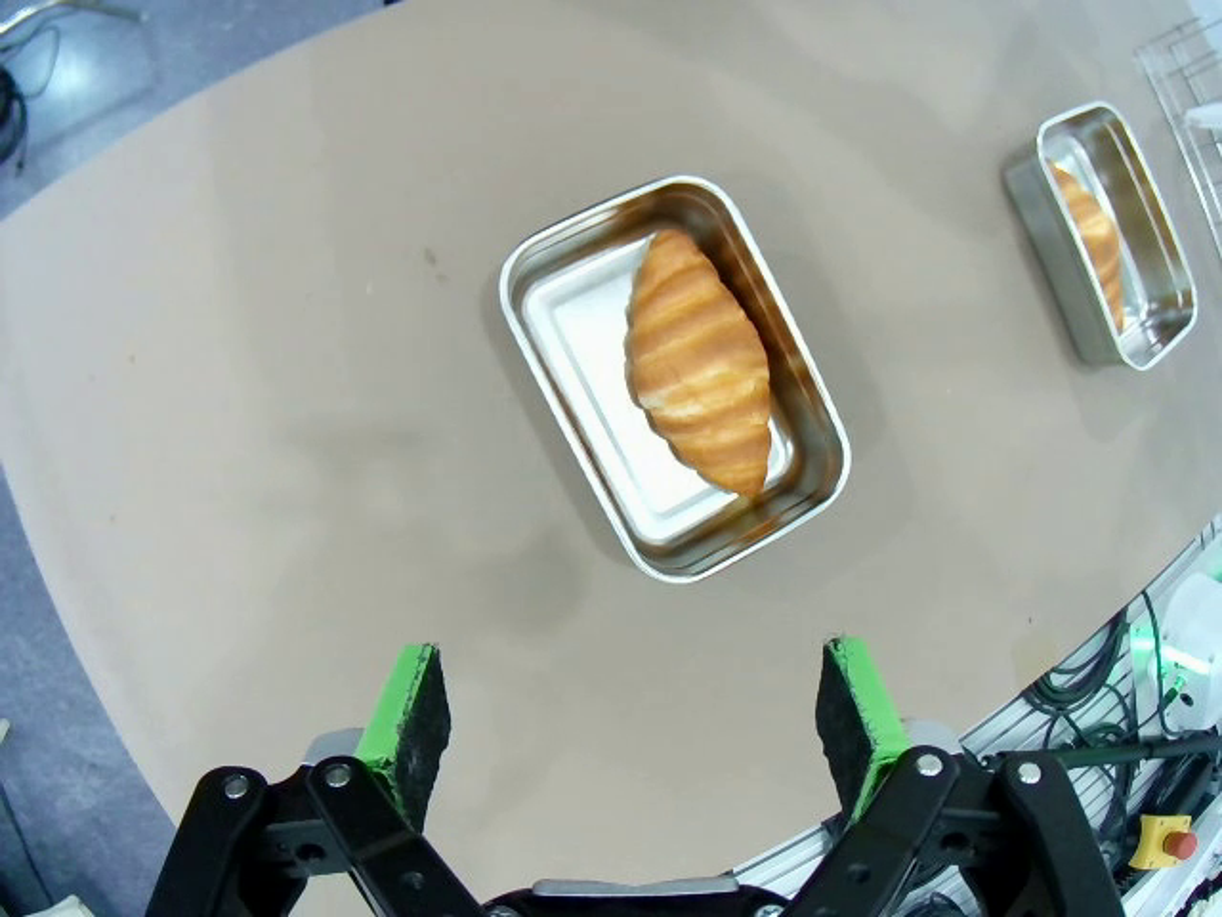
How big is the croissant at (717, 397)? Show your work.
Actual size ≈ 12.4 cm
Edge pixels: (636, 275), (766, 471)
Size in the image = √((766 − 636)² + (471 − 275)²) = 235 px
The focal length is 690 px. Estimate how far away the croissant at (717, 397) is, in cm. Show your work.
Distance from the camera = focal length × actual size ÷ size in the image = 690 × 12.4 ÷ 235 = 36.4 cm
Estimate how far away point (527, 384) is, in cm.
37.0
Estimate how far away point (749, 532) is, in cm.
35.7
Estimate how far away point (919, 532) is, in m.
0.408
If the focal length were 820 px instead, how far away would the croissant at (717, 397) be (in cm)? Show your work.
Distance from the camera = focal length × actual size ÷ size in the image = 820 × 12.4 ÷ 235 = 43.3 cm
